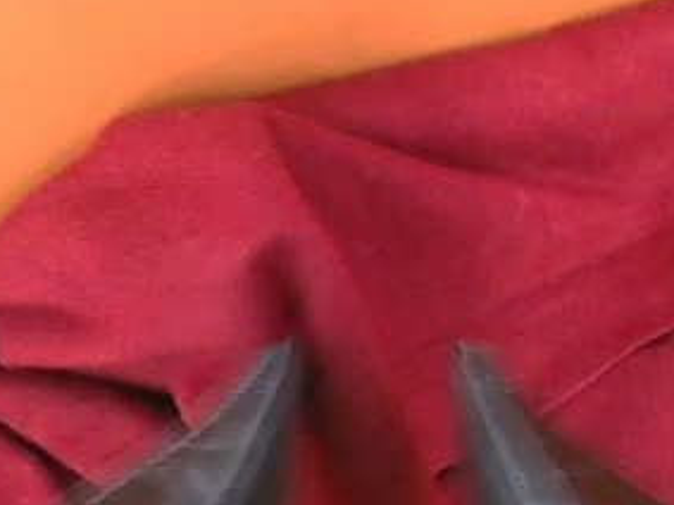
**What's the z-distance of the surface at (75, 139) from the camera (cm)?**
18.0

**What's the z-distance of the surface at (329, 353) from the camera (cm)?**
16.9

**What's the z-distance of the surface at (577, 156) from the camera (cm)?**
20.9

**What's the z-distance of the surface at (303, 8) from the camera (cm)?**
17.3

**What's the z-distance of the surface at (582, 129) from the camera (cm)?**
20.7

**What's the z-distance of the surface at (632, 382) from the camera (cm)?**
19.9

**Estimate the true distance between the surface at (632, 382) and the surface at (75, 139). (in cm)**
12.6

